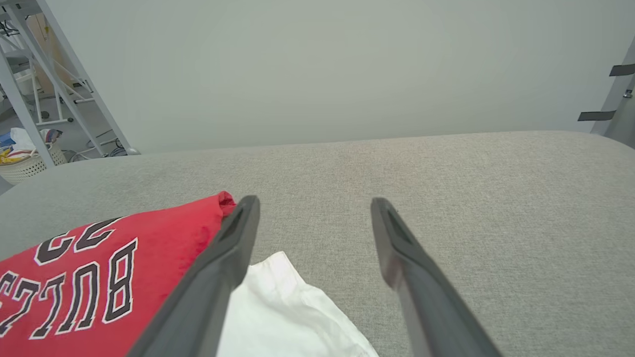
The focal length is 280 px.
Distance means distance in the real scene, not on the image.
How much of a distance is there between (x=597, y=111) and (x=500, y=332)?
0.63 m

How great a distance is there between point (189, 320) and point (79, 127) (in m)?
2.45

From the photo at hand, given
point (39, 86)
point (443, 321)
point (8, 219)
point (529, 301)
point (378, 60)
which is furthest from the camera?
point (39, 86)

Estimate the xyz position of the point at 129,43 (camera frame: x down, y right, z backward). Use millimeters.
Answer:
(-313, -433, -614)

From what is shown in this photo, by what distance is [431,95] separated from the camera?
0.60m

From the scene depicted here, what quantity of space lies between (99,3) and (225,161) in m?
0.49

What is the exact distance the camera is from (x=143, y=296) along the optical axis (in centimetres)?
23.2

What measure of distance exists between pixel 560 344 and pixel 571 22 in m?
0.56

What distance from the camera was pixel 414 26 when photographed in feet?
1.71

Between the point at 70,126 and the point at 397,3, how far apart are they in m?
2.35

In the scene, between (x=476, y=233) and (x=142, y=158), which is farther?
(x=142, y=158)

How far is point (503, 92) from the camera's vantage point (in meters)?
0.57

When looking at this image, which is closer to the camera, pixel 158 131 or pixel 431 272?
pixel 431 272

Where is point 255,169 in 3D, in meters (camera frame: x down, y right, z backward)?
(-0.013, -0.091, -0.408)

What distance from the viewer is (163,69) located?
2.117ft

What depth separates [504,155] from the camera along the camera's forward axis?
0.38 meters

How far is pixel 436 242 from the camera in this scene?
26.7 cm

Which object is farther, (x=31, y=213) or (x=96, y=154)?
(x=96, y=154)

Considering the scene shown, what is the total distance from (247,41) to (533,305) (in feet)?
2.01

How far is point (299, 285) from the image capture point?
237mm

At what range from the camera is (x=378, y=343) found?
20.4 centimetres

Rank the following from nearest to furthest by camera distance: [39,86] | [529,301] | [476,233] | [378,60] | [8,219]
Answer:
1. [529,301]
2. [476,233]
3. [8,219]
4. [378,60]
5. [39,86]

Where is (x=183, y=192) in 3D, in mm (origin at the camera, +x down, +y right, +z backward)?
(19, -186, -379)
